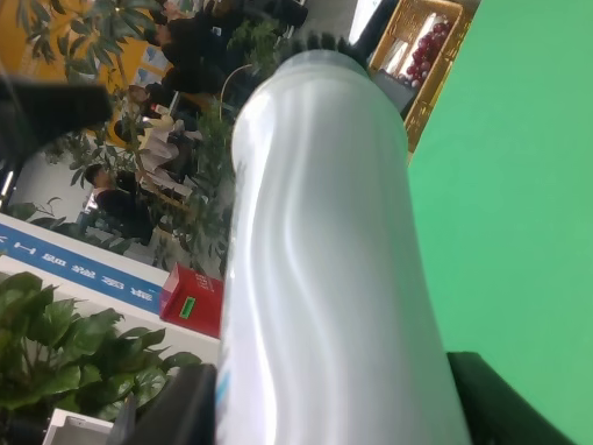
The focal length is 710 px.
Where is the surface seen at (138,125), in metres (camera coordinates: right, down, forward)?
(-1.000, -0.618, 4.526)

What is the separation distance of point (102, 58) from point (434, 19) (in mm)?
3715

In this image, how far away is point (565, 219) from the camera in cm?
48.4

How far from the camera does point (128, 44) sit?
4.585m

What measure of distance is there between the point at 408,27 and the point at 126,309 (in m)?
1.370

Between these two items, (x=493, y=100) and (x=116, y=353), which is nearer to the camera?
(x=493, y=100)

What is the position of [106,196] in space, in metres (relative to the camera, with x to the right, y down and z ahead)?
(-1.220, -0.169, 4.593)

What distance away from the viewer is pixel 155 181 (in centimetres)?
459.4

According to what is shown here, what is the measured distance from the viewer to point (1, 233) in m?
2.350

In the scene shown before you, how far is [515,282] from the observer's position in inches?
19.91

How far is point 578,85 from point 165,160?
419.2 cm

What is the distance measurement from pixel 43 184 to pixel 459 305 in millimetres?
4350

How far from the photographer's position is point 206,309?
2.395 m

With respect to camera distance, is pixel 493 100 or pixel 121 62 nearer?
pixel 493 100

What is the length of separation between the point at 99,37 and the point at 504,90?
4340 mm

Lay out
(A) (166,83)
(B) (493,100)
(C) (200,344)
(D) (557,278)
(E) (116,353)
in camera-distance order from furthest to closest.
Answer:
(A) (166,83)
(C) (200,344)
(E) (116,353)
(B) (493,100)
(D) (557,278)

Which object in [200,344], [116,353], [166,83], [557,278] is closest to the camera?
[557,278]

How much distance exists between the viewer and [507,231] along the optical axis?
53.8cm

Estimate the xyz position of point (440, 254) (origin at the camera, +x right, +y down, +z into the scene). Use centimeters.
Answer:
(12.4, 2.8, 61.2)

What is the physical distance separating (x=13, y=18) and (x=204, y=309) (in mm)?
3011

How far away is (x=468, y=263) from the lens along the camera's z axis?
570 millimetres

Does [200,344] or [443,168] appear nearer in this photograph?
[443,168]

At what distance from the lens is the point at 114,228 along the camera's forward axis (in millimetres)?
4641
